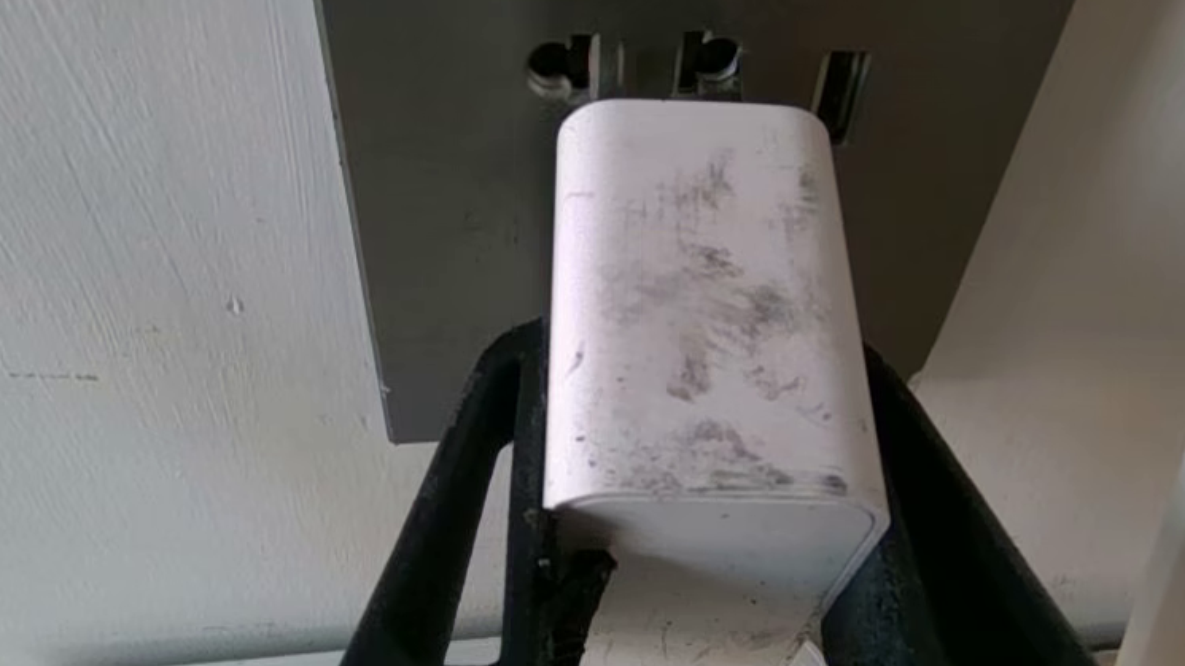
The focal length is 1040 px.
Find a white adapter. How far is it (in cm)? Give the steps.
Position in the image: (713, 447)
Edge pixels: (549, 393), (867, 393)
Apparent size = 867 - 549 = 318 px
True size ≈ 3.0 cm
Depth = focal length * true size / apparent size = 1040 * 3.0 / 318 = 9.8 cm
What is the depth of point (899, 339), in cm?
16.5
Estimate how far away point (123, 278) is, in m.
0.151
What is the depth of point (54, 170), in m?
0.137
